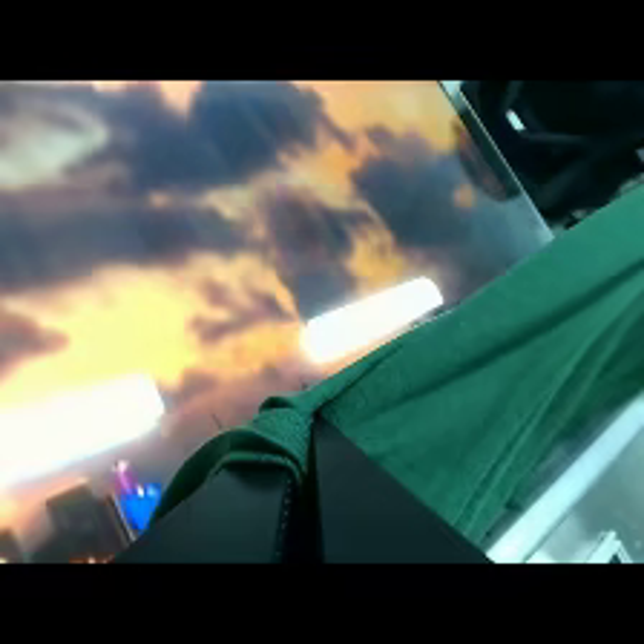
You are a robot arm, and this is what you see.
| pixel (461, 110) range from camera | 115.9 cm |
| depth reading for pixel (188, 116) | 76.7 cm |
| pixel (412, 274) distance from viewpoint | 88.4 cm |
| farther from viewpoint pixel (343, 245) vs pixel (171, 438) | pixel (343, 245) |
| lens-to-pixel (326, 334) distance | 74.9 cm |
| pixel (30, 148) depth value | 62.8 cm |
